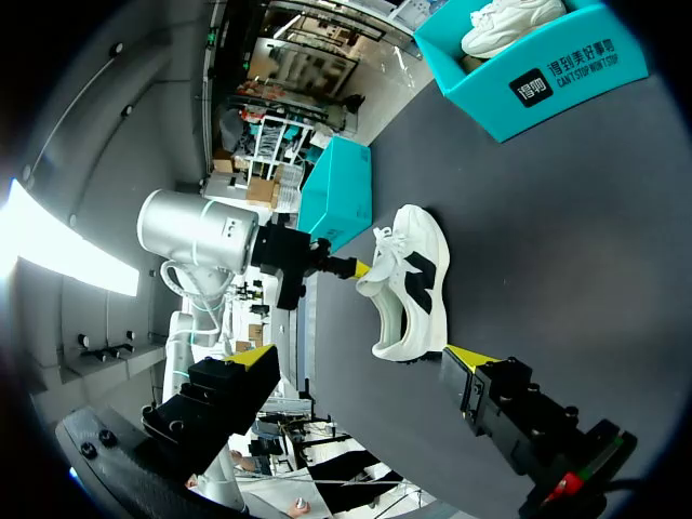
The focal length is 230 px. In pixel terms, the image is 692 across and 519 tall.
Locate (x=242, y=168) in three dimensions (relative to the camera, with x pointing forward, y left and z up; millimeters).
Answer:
(4136, 2574, 2143)

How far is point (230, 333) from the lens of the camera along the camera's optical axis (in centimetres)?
228.1

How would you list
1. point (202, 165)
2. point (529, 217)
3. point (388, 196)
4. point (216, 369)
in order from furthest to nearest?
point (202, 165) → point (388, 196) → point (529, 217) → point (216, 369)

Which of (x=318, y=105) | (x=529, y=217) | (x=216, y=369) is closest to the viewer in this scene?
(x=216, y=369)

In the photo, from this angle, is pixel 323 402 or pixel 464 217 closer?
pixel 464 217

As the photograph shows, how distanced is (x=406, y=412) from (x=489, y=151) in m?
0.533

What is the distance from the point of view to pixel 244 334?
397.5 centimetres

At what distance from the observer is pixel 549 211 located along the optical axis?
21.8 cm

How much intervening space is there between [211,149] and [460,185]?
5.341m

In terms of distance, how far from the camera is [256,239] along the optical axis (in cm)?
28.8

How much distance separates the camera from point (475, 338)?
1.013 ft

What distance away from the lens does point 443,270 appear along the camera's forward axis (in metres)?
0.373

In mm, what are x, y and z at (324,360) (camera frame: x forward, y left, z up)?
(856, 146, -380)

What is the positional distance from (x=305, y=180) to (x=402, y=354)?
1.655m

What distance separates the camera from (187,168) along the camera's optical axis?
3.484 m

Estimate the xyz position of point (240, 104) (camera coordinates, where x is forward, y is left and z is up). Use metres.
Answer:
(2.268, 1.704, 2.297)

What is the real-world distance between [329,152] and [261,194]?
2334mm

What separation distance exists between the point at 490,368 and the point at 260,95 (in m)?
3.630

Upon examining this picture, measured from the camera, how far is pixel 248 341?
13.015ft

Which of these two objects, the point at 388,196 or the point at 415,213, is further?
the point at 388,196

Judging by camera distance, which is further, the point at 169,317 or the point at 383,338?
the point at 169,317

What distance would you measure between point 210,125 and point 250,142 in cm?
121.7

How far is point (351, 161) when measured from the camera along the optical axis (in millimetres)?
655
